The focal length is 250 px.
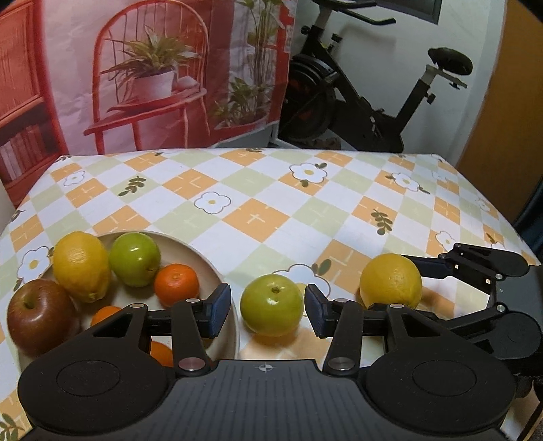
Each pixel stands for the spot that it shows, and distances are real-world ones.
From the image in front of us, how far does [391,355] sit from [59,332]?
0.638 feet

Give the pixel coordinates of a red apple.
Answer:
(40, 315)

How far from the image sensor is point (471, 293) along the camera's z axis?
0.749 ft

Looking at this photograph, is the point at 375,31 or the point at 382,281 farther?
the point at 375,31

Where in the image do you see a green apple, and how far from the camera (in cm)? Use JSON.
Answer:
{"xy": [272, 309], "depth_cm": 16.9}

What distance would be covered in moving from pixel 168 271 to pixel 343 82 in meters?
1.227

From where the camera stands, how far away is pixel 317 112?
1217 millimetres

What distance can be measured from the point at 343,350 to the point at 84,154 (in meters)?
0.763

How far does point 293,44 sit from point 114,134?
1003 millimetres

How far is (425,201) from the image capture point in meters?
0.355

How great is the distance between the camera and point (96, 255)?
17.1 cm

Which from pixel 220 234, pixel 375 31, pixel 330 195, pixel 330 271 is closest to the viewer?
pixel 330 271

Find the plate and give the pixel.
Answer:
[228, 326]

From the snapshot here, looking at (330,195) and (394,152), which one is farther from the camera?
(394,152)

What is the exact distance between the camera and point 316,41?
0.984 meters

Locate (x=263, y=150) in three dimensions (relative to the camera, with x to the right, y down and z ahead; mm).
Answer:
(-5, -134, 416)

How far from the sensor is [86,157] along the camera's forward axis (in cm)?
37.4

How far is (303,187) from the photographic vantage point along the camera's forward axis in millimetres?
343

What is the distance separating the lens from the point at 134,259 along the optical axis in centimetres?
18.1

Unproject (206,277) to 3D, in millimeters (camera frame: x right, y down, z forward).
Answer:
(-49, 39, 202)
